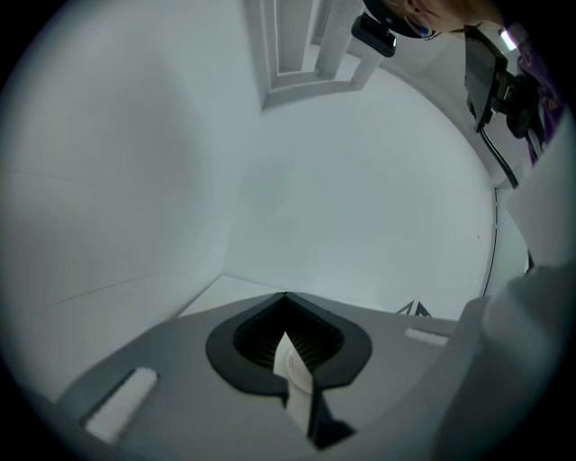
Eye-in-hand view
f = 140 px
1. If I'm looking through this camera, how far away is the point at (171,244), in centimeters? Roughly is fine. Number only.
24
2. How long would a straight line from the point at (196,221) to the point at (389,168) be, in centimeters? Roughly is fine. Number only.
86
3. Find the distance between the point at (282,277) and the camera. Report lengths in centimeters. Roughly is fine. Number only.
58
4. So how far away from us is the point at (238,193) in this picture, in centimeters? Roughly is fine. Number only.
56
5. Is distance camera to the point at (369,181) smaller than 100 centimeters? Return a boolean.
true
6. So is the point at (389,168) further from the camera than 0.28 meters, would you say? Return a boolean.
true
